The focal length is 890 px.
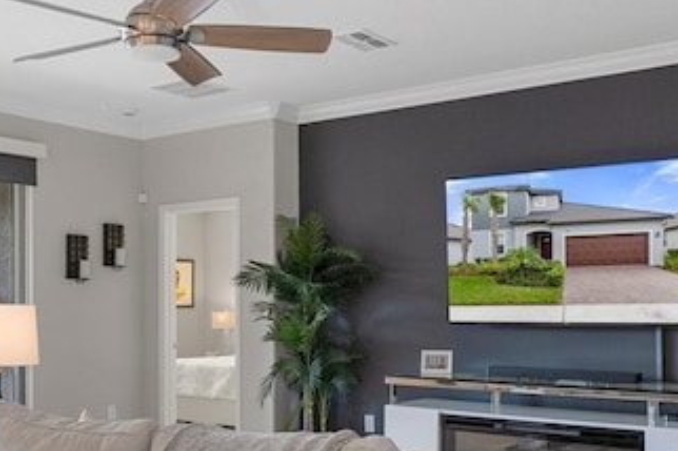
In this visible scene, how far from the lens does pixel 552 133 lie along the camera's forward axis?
5.47 m

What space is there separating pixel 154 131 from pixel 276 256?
167cm

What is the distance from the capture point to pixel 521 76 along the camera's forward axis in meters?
5.57

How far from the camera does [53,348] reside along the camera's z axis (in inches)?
257

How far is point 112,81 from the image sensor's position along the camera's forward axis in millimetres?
5936

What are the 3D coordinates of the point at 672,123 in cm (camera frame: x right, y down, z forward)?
(188, -57, 500)

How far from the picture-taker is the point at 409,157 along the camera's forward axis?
20.0 ft

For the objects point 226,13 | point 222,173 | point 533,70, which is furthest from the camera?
point 222,173

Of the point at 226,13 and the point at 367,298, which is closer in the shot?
the point at 226,13

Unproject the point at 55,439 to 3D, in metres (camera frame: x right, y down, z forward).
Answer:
(-0.81, 0.61, 2.52)

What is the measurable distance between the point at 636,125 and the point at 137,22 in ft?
9.79

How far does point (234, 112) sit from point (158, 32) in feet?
10.4

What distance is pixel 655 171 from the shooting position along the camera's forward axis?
15.9ft

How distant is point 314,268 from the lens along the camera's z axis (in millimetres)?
6050

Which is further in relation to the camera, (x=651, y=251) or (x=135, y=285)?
(x=135, y=285)

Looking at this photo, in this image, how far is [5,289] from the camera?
21.0 ft

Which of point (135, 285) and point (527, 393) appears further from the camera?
point (135, 285)

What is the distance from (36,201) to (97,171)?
0.62 m

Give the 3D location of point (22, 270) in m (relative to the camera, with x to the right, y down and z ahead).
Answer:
(-2.26, 0.33, 6.46)

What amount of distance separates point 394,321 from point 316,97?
1.65 metres

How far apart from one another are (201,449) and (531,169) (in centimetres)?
372

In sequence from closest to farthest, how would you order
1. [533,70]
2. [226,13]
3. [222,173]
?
1. [226,13]
2. [533,70]
3. [222,173]

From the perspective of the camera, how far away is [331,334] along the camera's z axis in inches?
248
